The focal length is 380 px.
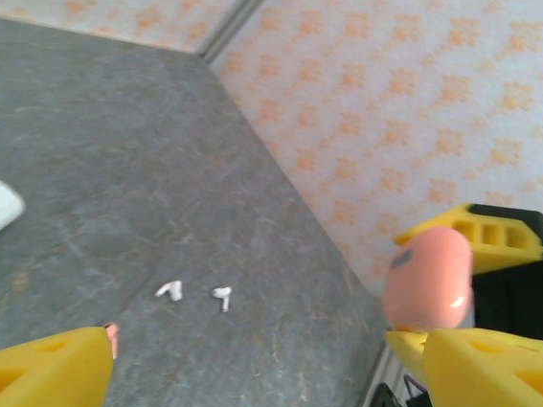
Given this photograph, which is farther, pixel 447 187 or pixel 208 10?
pixel 208 10

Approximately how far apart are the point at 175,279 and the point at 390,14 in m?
0.606

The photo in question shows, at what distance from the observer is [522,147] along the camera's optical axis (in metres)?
0.651

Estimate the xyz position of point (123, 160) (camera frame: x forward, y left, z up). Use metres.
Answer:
(0.492, 0.196, 0.057)

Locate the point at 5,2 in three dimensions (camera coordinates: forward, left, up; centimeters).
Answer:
(49.2, 35.6, 26.9)

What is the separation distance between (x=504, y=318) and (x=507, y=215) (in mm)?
63

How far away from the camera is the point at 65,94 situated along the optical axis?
48.4 cm

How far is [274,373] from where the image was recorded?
47.2cm

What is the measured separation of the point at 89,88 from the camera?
522 mm

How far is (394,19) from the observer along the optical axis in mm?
697

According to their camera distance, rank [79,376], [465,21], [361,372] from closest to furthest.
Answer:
[79,376] < [361,372] < [465,21]

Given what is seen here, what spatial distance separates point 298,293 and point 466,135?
0.416m

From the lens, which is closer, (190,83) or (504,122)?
(504,122)

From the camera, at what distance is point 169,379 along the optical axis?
369mm

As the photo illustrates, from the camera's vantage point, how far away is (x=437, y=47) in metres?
0.676

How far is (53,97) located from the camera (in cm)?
46.6

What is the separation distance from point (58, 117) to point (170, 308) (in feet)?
0.891

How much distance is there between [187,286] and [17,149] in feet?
0.782

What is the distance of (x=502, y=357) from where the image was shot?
0.244 ft

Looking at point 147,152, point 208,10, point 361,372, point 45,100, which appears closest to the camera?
point 45,100

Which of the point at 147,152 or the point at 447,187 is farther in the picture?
the point at 447,187

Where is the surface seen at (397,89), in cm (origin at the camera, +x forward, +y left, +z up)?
(71.9, -23.9, 21.6)

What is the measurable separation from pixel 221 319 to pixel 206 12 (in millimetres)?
622
